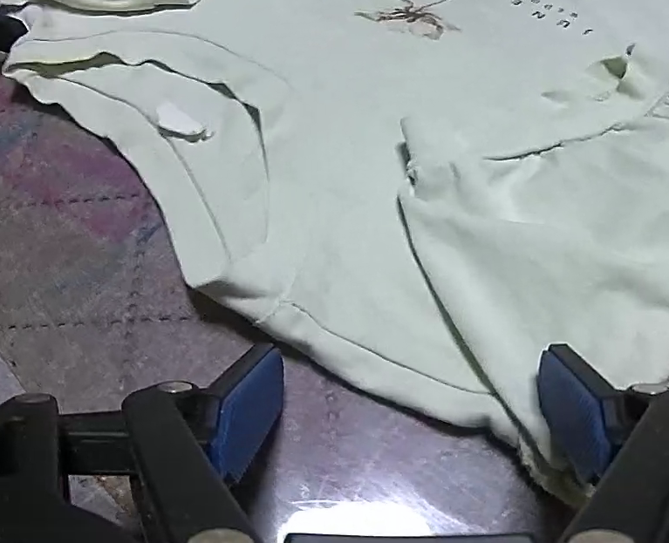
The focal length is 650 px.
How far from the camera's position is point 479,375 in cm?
17.0

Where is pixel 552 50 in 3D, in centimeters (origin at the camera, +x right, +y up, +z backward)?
(9.6, 9.8, -26.4)

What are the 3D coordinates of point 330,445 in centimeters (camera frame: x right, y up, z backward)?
(-0.2, -4.6, -16.6)

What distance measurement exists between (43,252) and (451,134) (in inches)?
5.66

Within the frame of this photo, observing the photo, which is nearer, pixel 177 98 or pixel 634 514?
pixel 634 514

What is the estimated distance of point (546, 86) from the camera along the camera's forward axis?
247 millimetres

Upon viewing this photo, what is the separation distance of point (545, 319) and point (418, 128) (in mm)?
82

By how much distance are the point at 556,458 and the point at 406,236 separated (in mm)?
81

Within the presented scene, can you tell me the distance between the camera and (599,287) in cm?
17.2

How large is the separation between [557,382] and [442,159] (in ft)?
0.317

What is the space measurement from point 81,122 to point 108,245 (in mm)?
63

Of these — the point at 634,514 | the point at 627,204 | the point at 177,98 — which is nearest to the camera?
the point at 634,514

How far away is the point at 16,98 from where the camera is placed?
0.248 m

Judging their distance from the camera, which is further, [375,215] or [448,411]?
[375,215]

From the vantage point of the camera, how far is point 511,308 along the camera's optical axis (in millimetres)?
174

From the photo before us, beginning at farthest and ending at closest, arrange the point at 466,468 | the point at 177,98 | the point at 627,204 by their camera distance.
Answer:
the point at 177,98 → the point at 627,204 → the point at 466,468

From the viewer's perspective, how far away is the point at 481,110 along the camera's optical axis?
0.235 m

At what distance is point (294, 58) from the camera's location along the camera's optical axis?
0.825ft

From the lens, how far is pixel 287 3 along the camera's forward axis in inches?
11.05

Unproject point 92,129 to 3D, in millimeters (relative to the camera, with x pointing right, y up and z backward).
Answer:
(-94, 52, -233)

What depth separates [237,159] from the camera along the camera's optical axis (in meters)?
0.216

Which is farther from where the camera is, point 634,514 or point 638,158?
point 638,158
